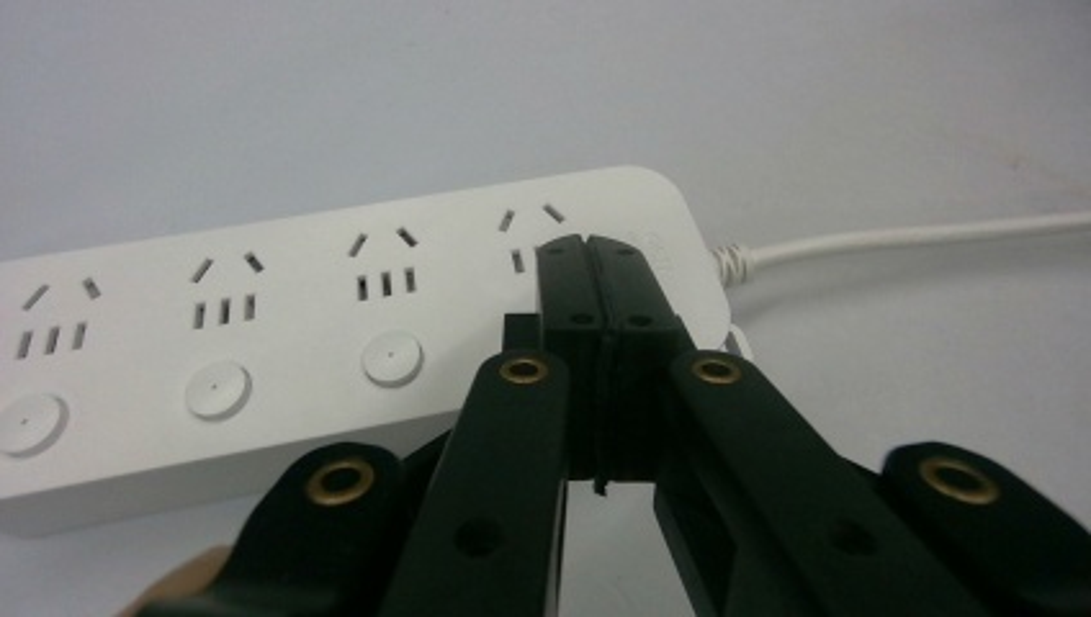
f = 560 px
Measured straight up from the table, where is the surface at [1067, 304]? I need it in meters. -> 0.000
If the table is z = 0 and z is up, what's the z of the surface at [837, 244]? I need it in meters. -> 0.021
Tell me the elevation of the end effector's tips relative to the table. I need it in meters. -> 0.062
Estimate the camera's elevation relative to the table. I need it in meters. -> 0.160
